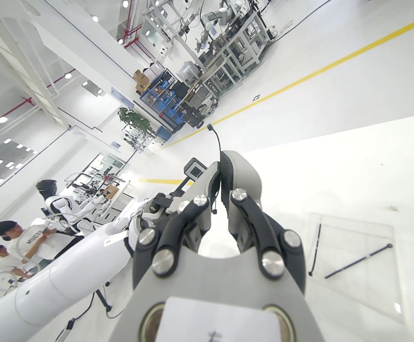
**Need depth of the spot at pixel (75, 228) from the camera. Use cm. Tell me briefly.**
I'd say 211 centimeters.

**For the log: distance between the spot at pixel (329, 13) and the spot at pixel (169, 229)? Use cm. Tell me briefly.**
About 383 centimeters apart.

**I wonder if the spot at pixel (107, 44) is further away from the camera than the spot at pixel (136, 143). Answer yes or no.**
no

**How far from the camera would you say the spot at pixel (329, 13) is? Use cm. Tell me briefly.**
236 centimeters or so.

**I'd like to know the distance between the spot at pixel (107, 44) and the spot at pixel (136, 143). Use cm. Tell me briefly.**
I'd say 322 centimeters.

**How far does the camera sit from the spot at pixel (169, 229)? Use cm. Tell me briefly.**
Roughly 7 centimeters.

